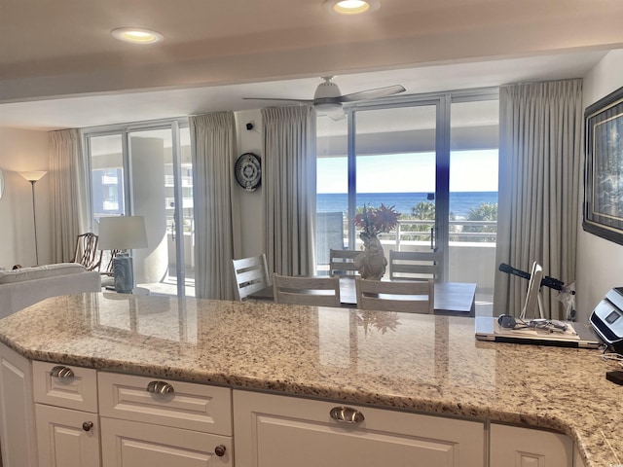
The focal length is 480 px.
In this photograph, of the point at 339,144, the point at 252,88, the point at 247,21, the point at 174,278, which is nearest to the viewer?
the point at 247,21

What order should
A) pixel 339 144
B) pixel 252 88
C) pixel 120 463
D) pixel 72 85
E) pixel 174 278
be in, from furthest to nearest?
1. pixel 174 278
2. pixel 339 144
3. pixel 252 88
4. pixel 72 85
5. pixel 120 463

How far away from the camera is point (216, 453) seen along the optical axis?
1.42m

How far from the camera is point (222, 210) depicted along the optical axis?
5598 millimetres

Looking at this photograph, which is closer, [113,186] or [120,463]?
[120,463]

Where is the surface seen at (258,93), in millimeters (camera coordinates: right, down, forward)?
(-509, -1339, 4578)

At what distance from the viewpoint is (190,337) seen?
1760 millimetres

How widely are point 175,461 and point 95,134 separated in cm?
645

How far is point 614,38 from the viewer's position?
200cm

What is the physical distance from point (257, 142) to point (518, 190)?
9.35 feet

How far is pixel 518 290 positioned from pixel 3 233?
6.65 metres

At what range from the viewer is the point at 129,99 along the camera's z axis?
4820mm

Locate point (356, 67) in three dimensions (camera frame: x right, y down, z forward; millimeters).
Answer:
(224, -820, 2359)

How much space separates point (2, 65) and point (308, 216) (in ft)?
10.1

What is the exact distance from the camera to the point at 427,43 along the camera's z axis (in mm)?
2234

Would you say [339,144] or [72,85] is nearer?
[72,85]

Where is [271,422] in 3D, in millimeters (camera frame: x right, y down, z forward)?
(-116, 544, 1372)

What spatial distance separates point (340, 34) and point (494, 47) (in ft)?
2.32

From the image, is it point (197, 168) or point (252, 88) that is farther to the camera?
point (197, 168)

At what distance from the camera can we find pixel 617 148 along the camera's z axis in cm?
270

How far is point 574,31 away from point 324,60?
1.12 m

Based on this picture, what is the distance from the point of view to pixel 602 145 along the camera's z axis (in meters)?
3.07

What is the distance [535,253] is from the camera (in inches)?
167
